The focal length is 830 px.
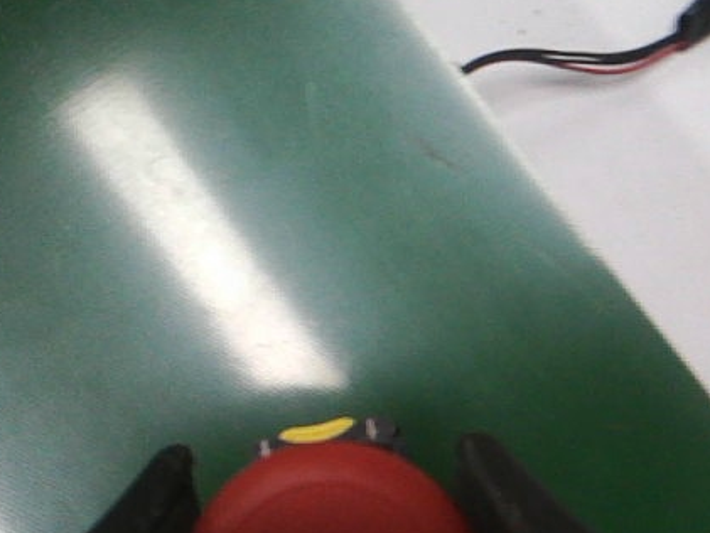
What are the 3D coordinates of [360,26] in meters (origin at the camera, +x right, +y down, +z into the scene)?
(0.001, -0.058, 0.204)

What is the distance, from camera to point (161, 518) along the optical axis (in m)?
0.091

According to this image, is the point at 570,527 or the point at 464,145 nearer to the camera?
the point at 570,527

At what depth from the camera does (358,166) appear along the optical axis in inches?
7.81

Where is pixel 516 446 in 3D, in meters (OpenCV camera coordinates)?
(0.037, 0.041, 0.190)

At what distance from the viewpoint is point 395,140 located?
200 millimetres

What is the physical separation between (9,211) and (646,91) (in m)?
0.203

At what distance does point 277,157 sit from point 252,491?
11.6cm

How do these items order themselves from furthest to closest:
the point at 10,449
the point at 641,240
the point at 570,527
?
the point at 641,240 → the point at 10,449 → the point at 570,527

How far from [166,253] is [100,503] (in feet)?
0.191

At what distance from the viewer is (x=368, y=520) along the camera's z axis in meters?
0.093

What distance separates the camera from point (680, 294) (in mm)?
270

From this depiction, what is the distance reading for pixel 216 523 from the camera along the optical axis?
9.4cm

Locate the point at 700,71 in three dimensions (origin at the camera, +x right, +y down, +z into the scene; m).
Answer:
(0.114, -0.064, 0.283)

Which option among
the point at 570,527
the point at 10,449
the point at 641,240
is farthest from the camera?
the point at 641,240

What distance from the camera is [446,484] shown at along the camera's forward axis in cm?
18.7

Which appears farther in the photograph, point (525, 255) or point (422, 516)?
point (525, 255)

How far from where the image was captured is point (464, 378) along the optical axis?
0.629 ft

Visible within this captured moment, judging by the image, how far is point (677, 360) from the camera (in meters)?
0.194

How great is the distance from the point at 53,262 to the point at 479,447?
4.78 inches

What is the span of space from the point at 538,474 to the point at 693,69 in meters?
0.162

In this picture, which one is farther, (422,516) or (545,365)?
(545,365)
